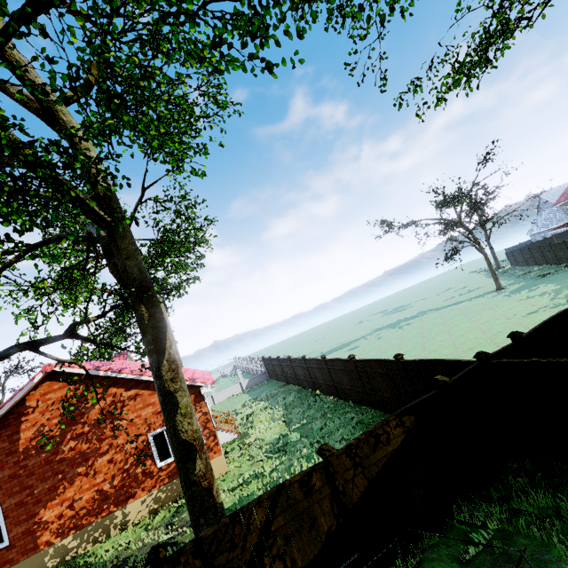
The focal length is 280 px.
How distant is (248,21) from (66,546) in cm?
1744

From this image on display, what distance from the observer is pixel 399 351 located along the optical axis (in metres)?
21.2

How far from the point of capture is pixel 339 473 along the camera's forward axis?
5.41 metres

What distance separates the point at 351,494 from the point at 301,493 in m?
1.02

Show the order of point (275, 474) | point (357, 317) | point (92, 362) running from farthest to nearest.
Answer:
point (357, 317), point (92, 362), point (275, 474)

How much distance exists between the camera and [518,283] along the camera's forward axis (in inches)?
1163

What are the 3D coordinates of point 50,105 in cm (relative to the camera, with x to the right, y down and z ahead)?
(-666, -510, 809)

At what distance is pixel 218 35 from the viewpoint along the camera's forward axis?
691 cm

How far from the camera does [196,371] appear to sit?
1958 centimetres

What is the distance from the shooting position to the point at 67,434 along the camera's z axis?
11.1 meters

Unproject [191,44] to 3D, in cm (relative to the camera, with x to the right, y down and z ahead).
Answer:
(-232, -598, 710)

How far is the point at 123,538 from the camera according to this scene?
1038cm

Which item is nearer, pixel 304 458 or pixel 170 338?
pixel 170 338

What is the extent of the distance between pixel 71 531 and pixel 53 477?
80.4 inches

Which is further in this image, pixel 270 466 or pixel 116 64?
pixel 270 466

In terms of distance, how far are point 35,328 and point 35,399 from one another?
3.08 metres

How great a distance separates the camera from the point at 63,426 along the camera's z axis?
6.52m

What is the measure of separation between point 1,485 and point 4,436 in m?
1.63

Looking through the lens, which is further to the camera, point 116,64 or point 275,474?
point 275,474

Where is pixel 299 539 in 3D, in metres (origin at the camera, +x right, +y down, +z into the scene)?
(0.27, 4.52, 5.03)

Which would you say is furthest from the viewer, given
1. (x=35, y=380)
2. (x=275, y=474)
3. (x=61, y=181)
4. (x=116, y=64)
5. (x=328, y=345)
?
(x=328, y=345)

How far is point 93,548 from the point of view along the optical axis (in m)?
10.5

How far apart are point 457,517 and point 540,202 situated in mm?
71835
